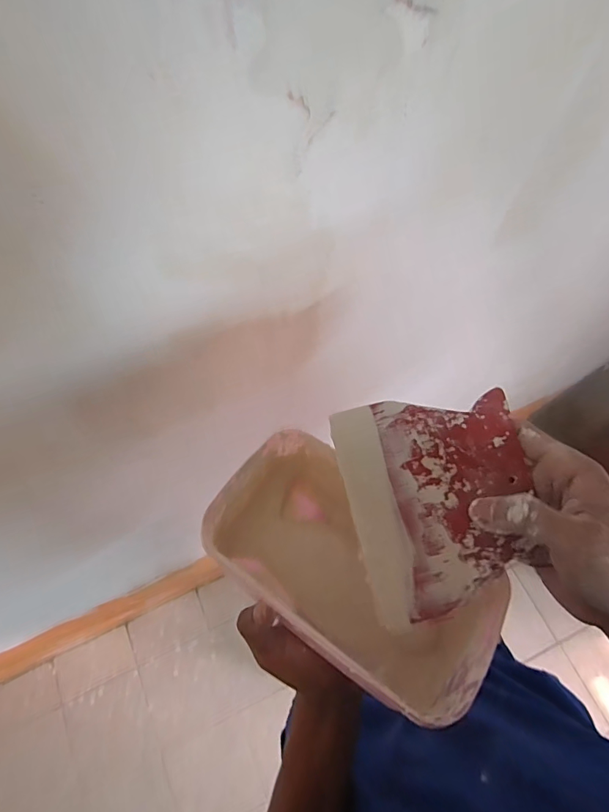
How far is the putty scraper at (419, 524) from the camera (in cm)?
25.4
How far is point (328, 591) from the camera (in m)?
0.254
